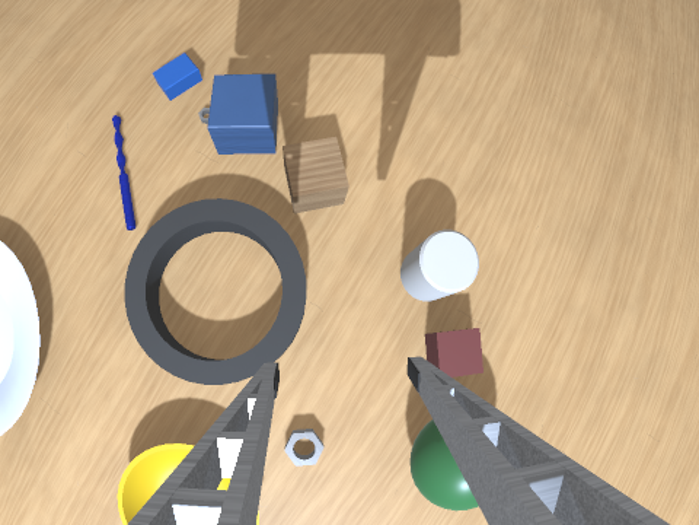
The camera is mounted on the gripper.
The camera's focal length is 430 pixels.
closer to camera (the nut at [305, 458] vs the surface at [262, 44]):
The nut at [305, 458]
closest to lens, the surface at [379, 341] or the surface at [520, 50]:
The surface at [379, 341]
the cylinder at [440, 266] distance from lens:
21.2 cm
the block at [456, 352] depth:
22.8 cm
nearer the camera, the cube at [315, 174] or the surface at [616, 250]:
The cube at [315, 174]
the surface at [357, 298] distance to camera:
25.1 cm
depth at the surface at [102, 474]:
21.2 cm
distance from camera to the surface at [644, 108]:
31.1 cm
